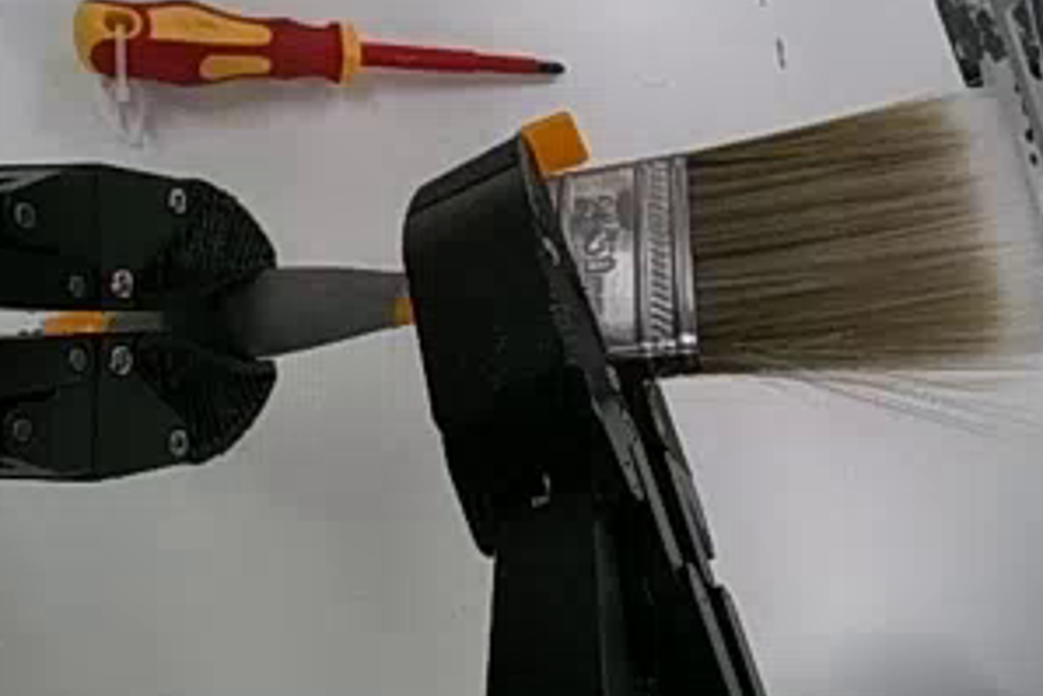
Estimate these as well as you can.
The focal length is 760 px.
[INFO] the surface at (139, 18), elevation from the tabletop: 0.031 m.
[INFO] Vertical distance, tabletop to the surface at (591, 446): 0.202 m.
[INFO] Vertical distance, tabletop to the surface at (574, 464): 0.200 m.
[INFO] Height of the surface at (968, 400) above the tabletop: 0.000 m.
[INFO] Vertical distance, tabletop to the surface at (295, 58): 0.021 m.
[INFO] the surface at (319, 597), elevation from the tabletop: 0.000 m.
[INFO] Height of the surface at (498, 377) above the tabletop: 0.195 m.
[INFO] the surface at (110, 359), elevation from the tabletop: 0.148 m.
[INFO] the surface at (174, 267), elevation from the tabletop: 0.142 m.
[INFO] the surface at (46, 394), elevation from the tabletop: 0.157 m.
